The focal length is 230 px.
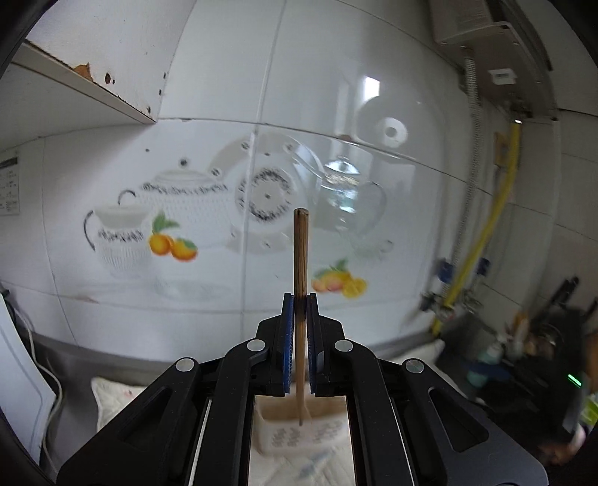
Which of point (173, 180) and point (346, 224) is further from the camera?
point (346, 224)

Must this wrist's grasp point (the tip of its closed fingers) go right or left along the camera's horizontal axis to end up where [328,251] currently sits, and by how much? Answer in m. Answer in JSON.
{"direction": "right", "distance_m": 0.037}

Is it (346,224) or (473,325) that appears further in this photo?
(473,325)

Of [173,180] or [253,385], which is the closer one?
[253,385]

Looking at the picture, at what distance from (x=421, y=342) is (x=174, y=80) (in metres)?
0.664

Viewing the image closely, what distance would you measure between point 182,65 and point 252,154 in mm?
157

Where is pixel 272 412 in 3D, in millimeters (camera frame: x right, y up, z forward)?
(-37, -214, 231)

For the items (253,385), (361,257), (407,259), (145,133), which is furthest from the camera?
(407,259)

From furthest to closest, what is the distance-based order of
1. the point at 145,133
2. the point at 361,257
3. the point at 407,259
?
the point at 407,259 → the point at 361,257 → the point at 145,133

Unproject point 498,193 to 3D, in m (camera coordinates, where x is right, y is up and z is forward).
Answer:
(0.397, 0.097, 0.334)

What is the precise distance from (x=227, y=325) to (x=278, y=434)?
0.174 meters

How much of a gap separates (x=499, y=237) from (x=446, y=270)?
0.296 m

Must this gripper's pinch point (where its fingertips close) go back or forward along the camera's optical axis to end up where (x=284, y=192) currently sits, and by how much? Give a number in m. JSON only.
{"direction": "forward", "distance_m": 0.151}

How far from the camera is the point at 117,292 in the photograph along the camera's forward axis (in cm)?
24.1

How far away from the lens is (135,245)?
0.237 metres

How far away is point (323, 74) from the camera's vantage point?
0.818 ft

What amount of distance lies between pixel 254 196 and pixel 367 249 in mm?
188

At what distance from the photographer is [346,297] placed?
0.359m

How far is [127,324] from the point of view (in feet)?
0.841

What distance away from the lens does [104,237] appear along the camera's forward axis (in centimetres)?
21.7

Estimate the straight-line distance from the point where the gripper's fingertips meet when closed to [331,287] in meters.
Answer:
0.222

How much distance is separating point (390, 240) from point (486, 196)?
0.345 m

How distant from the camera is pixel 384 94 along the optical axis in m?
0.283

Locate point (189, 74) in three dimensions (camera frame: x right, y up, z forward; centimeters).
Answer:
(-13.6, 20.2, 19.9)

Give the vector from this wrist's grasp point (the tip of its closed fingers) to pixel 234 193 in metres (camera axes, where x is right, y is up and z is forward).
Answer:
(-0.080, 0.093, 0.132)

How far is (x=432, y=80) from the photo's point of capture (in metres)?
0.301

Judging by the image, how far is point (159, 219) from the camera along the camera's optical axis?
0.240 meters
